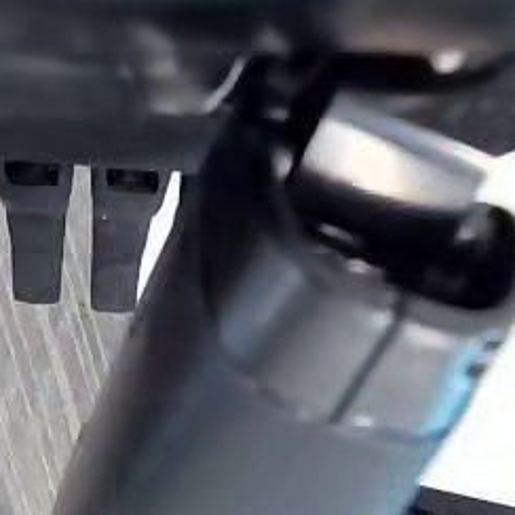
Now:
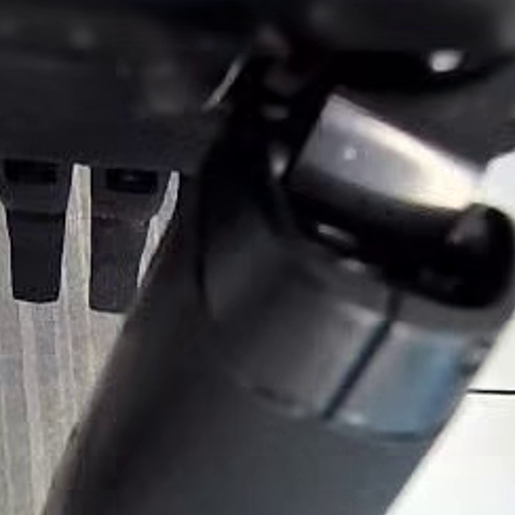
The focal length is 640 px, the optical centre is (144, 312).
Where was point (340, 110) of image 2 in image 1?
moved
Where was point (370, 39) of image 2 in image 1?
on the gripper
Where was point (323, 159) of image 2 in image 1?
moved
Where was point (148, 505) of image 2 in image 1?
on the gripper
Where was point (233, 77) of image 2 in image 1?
on the gripper
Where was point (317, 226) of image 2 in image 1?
on the gripper
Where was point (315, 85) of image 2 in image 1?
on the gripper
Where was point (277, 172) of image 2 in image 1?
on the gripper
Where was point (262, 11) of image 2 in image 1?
on the gripper
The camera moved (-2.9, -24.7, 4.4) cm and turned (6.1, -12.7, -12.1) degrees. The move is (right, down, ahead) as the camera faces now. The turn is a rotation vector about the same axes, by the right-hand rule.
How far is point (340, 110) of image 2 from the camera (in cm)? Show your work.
Match in image 1: it moved, so can't triangulate
Depth ~ 5.1 cm
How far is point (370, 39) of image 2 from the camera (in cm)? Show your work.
Match in image 1: it moves with the camera, so can't triangulate
Depth ~ 5.0 cm
